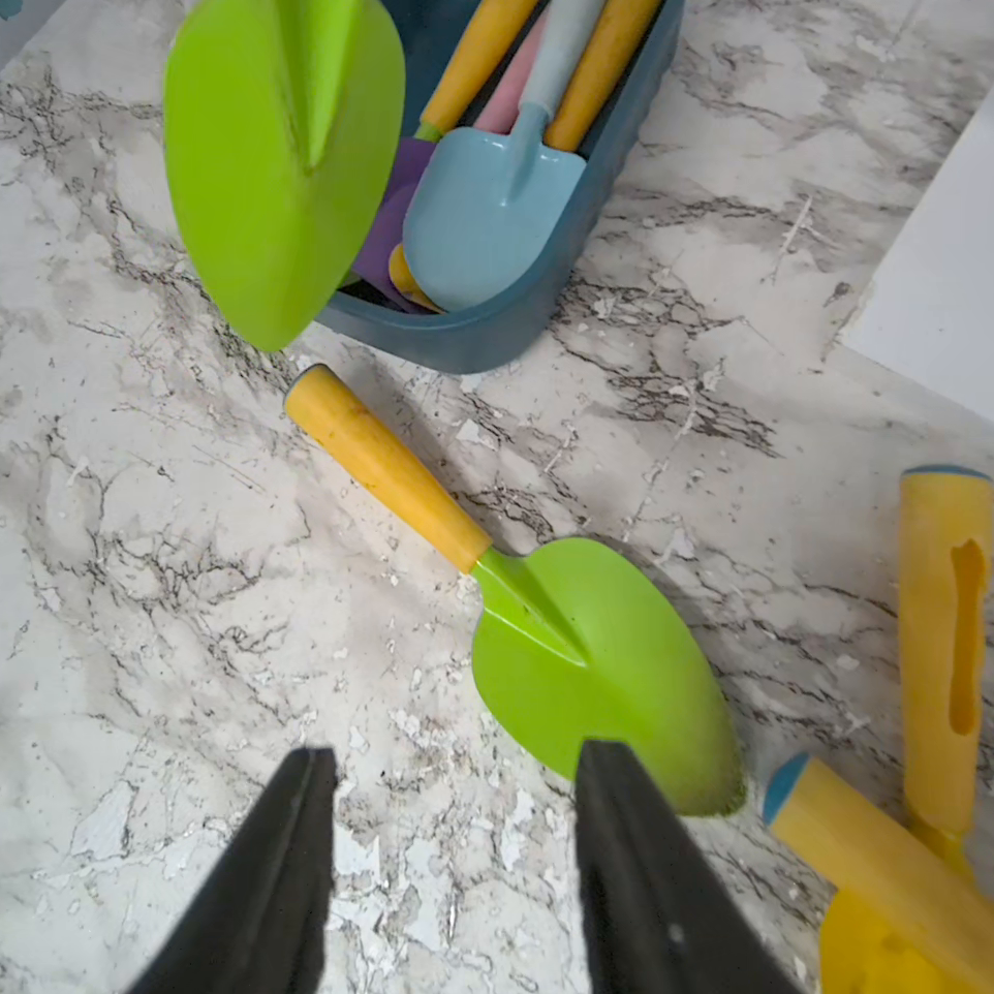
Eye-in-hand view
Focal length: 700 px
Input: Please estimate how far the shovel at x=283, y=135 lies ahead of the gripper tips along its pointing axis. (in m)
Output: Around 0.131 meters
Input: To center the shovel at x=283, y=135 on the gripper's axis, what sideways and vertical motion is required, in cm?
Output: Left by 4.2 centimeters, up by 6.3 centimeters
